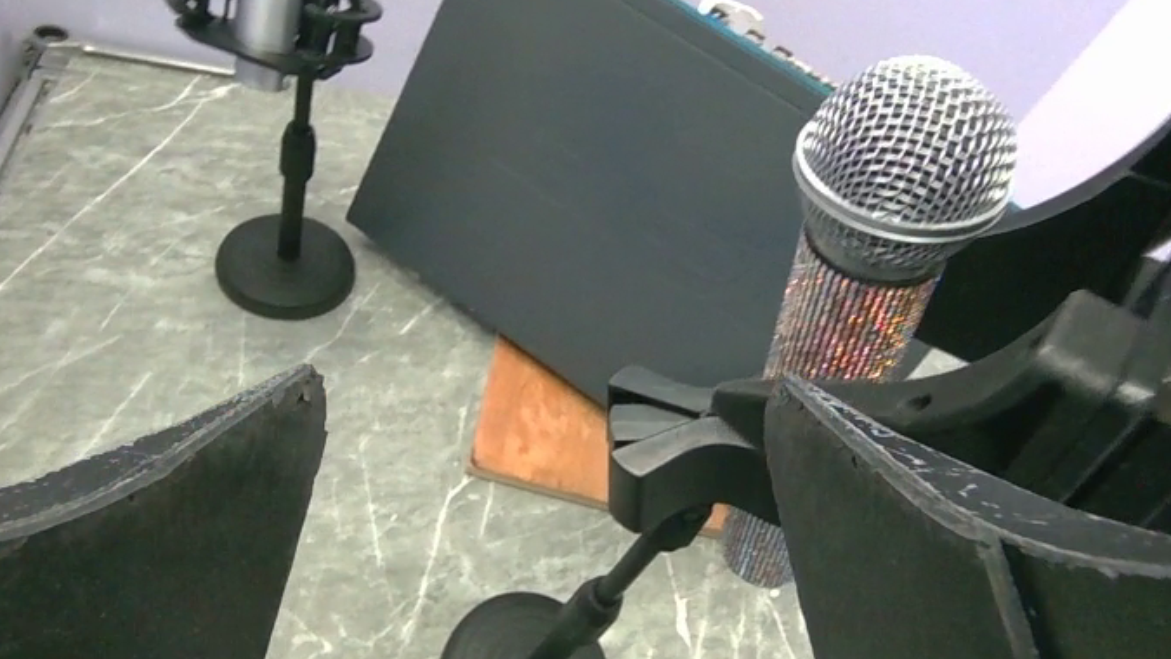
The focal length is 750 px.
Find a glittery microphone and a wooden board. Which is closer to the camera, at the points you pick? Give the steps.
Glittery microphone: pixel (906, 143), depth ≈ 17.0 cm
Wooden board: pixel (538, 453), depth ≈ 57.6 cm
Compare the depths: 17.0 < 57.6
Closer to the camera: glittery microphone
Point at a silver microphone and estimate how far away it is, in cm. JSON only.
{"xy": [268, 28], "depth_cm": 38.3}
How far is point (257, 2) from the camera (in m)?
0.379
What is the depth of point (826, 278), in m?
0.195
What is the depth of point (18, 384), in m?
0.494
